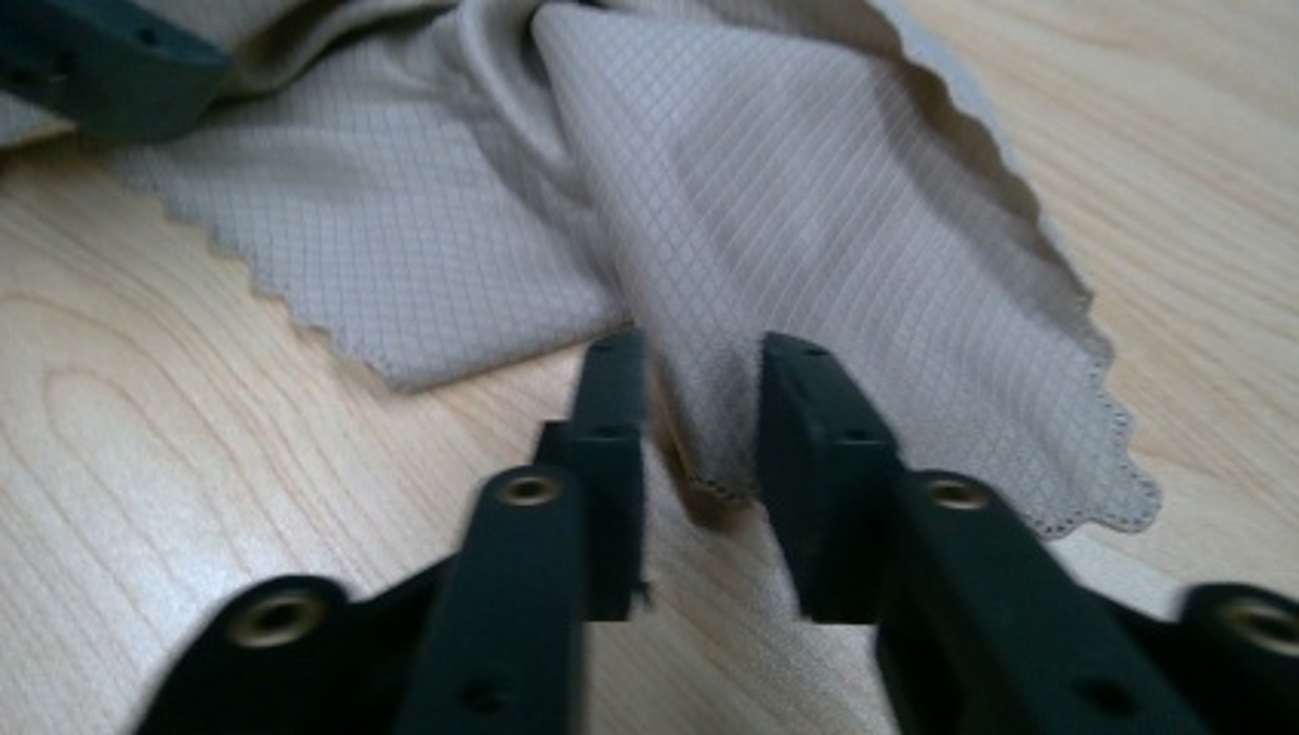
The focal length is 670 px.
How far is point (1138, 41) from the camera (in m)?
0.17
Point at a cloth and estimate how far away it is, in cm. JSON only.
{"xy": [503, 176], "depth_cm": 12.6}
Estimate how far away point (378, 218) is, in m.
0.13
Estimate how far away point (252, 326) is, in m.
0.12
